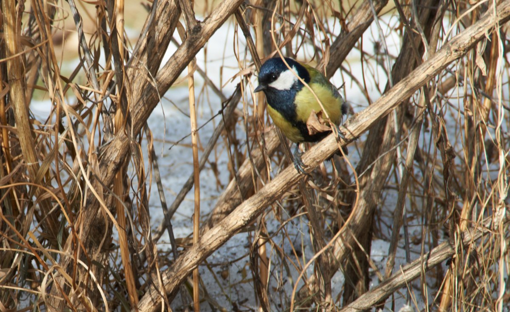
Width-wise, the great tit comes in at 60 mm.
